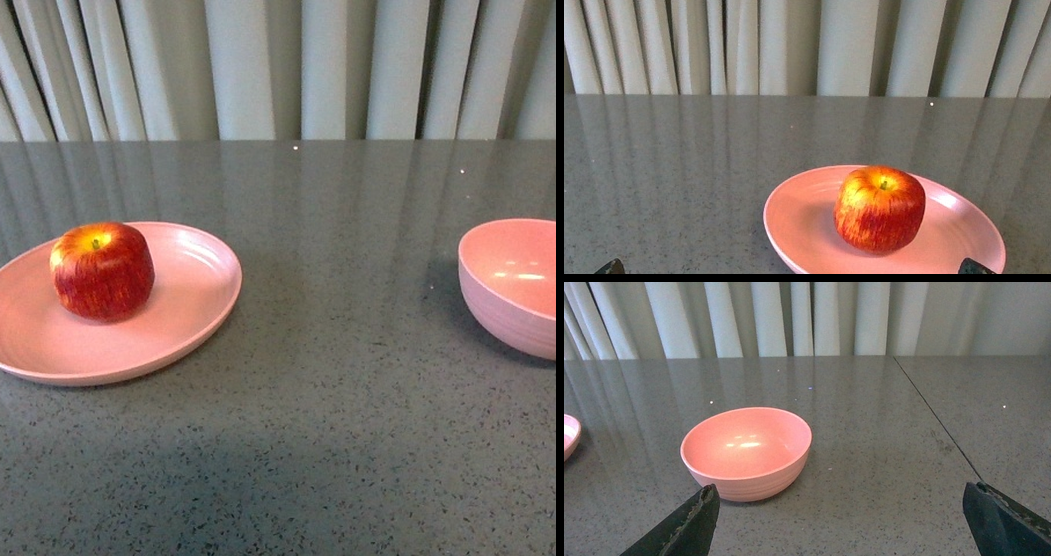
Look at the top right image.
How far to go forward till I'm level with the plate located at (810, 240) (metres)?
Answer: 0.196 m
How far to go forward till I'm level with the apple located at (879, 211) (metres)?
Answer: 0.166 m
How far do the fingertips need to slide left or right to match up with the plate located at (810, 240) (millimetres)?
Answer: 44 mm right
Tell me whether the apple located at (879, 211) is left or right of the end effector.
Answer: right
